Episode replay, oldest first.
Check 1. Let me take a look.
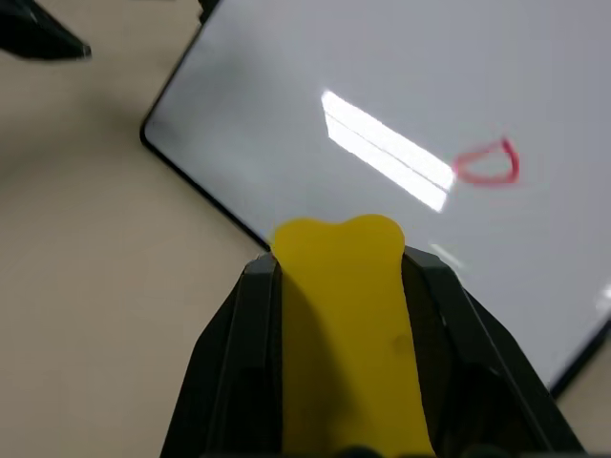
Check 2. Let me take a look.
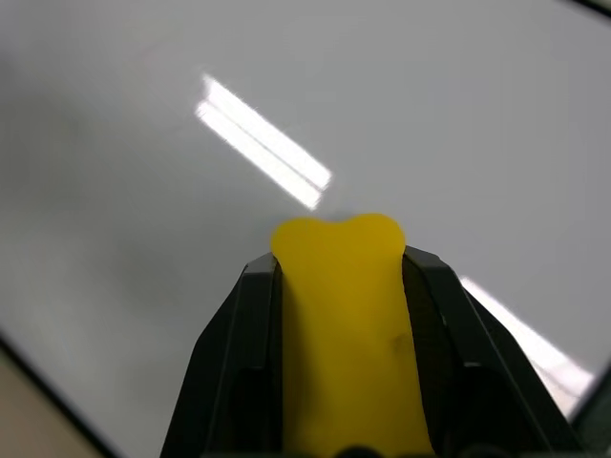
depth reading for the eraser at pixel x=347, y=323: 8.5 cm
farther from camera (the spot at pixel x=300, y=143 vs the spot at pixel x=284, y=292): the spot at pixel x=300, y=143
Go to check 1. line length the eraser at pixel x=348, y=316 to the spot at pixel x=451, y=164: 14.3 cm
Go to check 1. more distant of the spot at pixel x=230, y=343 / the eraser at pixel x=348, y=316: the eraser at pixel x=348, y=316
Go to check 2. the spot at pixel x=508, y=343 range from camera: 6.5 cm
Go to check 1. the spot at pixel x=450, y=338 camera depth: 6.4 cm
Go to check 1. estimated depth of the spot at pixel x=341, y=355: 8.3 cm
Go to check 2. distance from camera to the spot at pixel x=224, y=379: 6.0 cm
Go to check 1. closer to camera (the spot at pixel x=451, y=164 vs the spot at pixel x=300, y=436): the spot at pixel x=300, y=436
